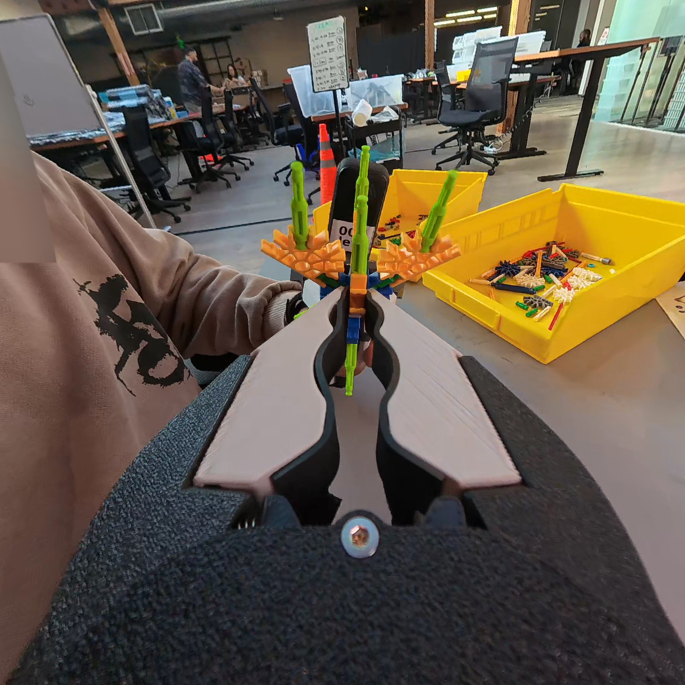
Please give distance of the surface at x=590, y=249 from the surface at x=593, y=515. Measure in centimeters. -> Around 59.9 centimeters.
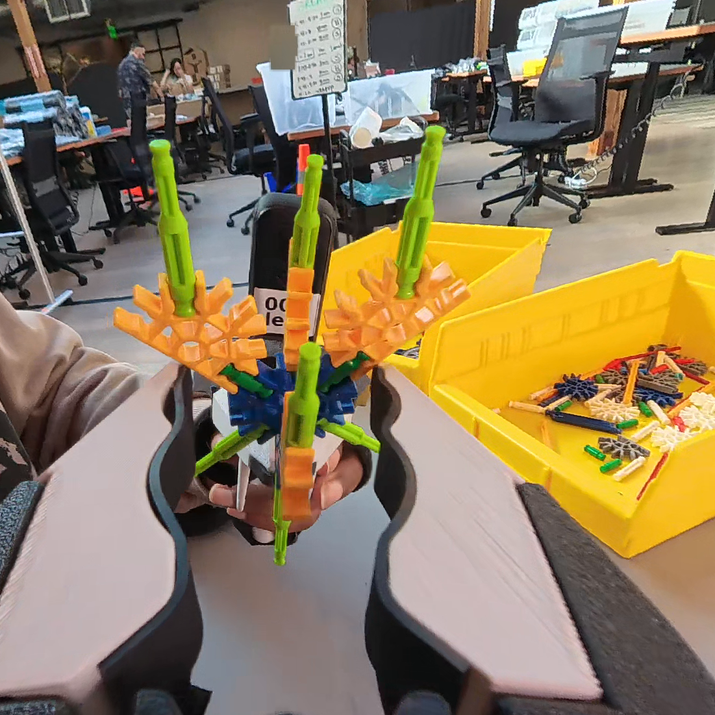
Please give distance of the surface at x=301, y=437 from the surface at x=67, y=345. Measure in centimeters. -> Around 40.7 centimeters.
